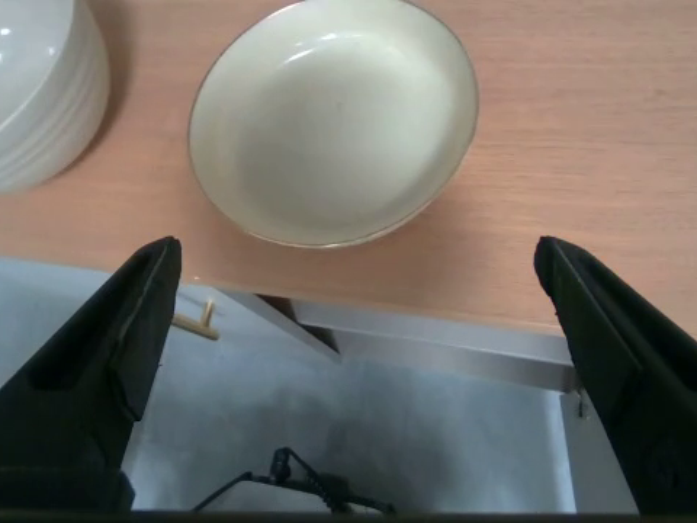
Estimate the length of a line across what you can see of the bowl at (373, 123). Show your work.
Real size ≈ 14.6 cm
Opposite edges: (190, 123), (475, 123)
Size in pixels = 475 - 190 = 285 px
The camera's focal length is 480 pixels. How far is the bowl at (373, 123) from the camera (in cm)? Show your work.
Depth = focal length · real size / size in pixels = 480 · 14.6 / 285 = 24.6 cm
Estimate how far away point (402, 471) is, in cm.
91.8
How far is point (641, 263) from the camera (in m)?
0.20
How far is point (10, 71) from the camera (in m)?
0.31
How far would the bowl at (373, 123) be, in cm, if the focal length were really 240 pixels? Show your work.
Depth = focal length · real size / size in pixels = 240 · 14.6 / 285 = 12.3 cm
